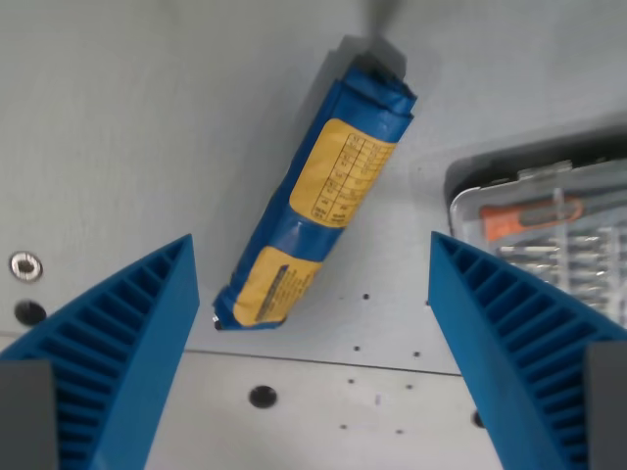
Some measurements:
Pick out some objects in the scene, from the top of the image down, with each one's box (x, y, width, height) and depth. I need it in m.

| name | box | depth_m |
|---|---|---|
| blue battery pack | [214, 58, 202, 271] | 0.262 |
| silver drill bit | [547, 235, 59, 10] | 0.306 |
| silver drill bit | [497, 245, 62, 13] | 0.308 |
| silver drill bit | [549, 250, 58, 12] | 0.311 |
| silver drill bit | [508, 259, 49, 13] | 0.313 |
| silver drill bit | [570, 283, 38, 15] | 0.323 |
| silver drill bit | [584, 300, 24, 11] | 0.329 |

